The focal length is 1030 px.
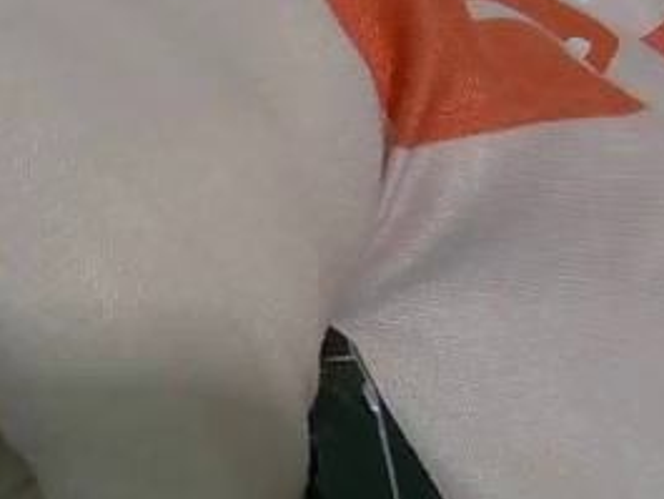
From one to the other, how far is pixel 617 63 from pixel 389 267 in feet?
0.203

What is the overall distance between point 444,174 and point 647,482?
37 millimetres

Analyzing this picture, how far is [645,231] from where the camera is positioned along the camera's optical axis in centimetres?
11.8

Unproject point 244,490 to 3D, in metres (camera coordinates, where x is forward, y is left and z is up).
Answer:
(0.071, 0.006, -0.017)

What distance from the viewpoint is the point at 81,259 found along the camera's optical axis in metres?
0.070

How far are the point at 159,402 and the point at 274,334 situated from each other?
0.012 m

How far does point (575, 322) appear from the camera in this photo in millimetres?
110

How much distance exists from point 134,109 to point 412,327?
0.036 m

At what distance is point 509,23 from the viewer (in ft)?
0.440

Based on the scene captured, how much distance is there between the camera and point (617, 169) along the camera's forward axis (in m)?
0.121

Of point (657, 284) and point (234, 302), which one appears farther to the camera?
point (657, 284)

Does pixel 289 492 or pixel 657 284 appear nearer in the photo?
pixel 289 492

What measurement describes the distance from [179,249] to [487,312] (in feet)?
0.140

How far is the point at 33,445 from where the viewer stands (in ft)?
0.222

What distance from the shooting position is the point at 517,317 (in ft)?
0.354

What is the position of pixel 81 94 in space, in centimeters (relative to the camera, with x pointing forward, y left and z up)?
(8.4, 2.1, 1.3)

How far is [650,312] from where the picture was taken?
113mm

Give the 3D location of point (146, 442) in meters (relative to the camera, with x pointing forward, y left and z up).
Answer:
(0.067, 0.012, -0.013)

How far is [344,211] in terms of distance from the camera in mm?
101

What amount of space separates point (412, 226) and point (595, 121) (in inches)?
1.10
